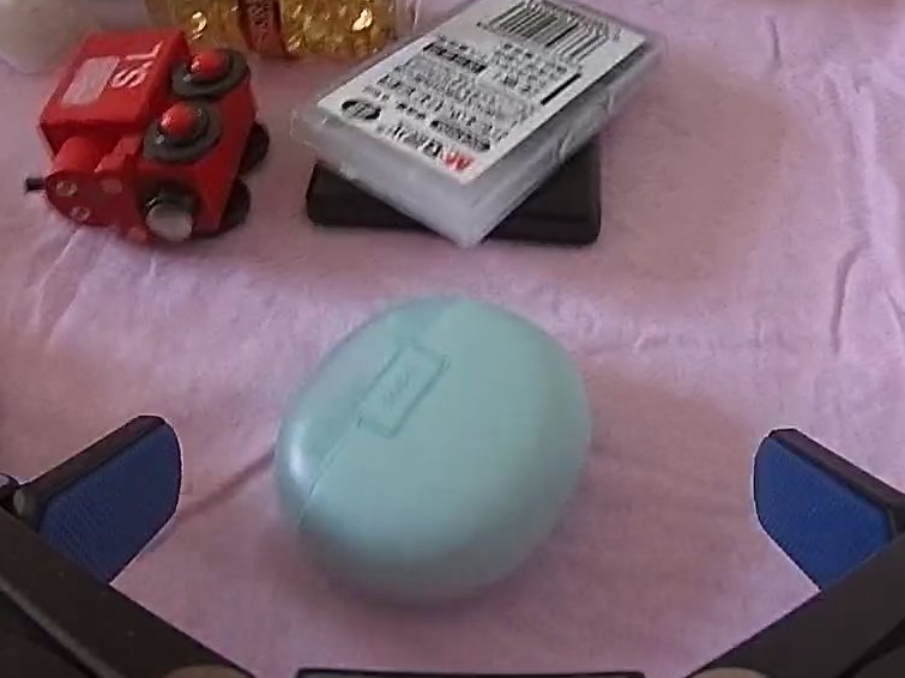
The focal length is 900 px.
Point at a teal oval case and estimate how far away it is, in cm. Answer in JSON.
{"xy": [434, 445], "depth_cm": 14.3}
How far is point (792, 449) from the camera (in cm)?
12.1
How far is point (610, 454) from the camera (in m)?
0.167
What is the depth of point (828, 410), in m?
0.173
